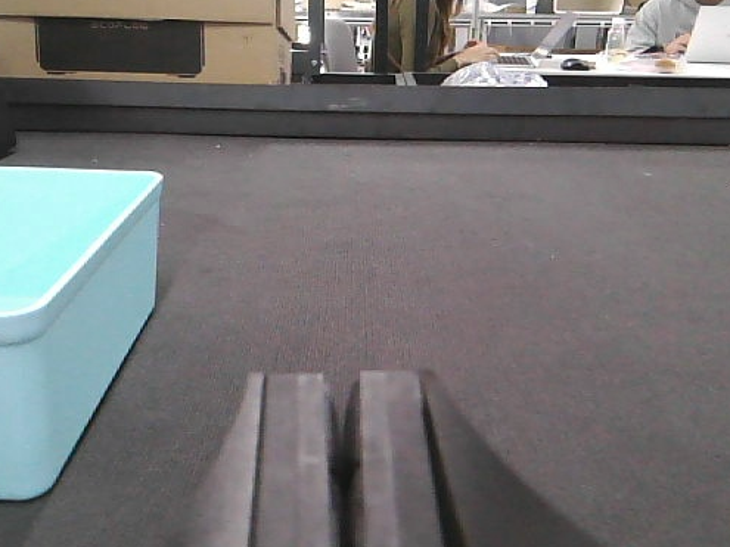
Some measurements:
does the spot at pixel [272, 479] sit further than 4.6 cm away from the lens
yep
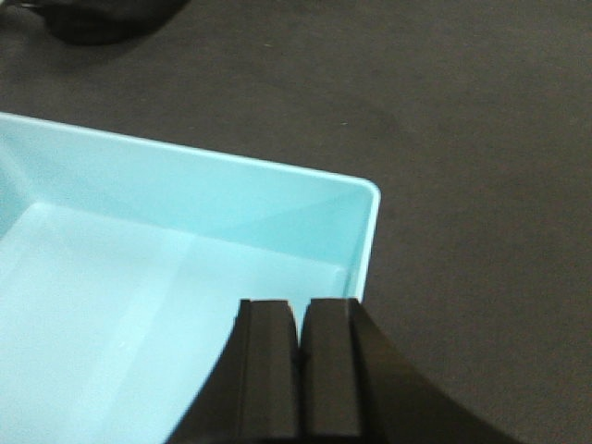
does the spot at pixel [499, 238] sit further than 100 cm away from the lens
nope
